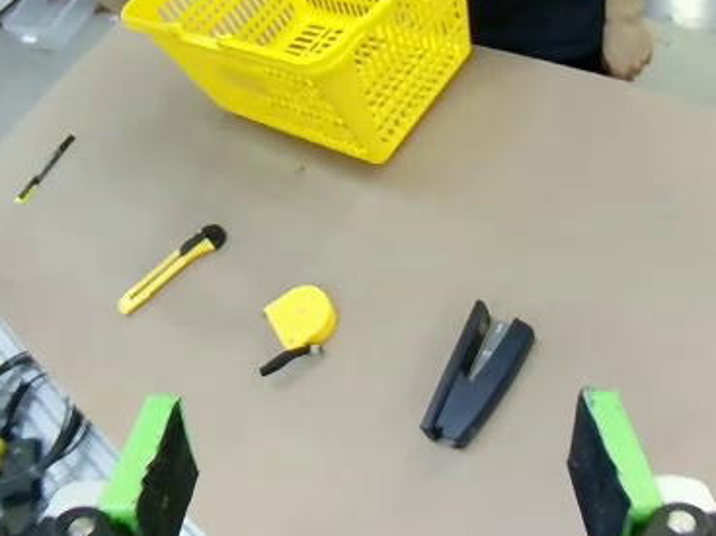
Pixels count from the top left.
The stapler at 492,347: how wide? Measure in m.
about 0.050m
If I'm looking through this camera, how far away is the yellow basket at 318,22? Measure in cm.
about 94.2cm
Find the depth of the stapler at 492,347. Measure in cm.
about 56.9cm
